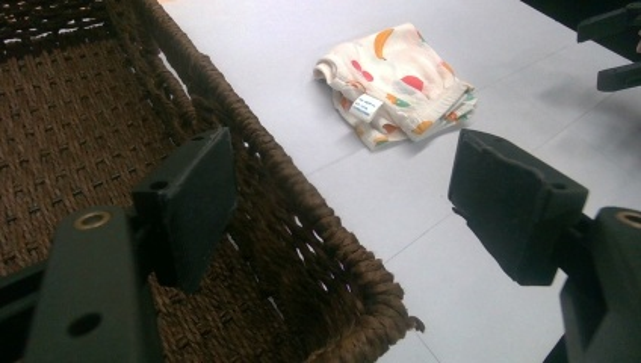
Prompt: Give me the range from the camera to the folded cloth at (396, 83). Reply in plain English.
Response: Along the camera's viewing axis, the folded cloth at (396, 83) is 33.8cm out.

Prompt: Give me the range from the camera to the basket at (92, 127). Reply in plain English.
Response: Along the camera's viewing axis, the basket at (92, 127) is 26.0cm out.

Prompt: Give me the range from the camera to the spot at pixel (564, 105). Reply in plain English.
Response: Along the camera's viewing axis, the spot at pixel (564, 105) is 39.4cm out.

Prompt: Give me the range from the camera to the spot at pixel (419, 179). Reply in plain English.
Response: Along the camera's viewing axis, the spot at pixel (419, 179) is 28.7cm out.

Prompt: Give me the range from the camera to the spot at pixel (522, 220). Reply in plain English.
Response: Along the camera's viewing axis, the spot at pixel (522, 220) is 8.0cm out.

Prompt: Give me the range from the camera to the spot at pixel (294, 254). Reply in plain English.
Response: Along the camera's viewing axis, the spot at pixel (294, 254) is 13.9cm out.

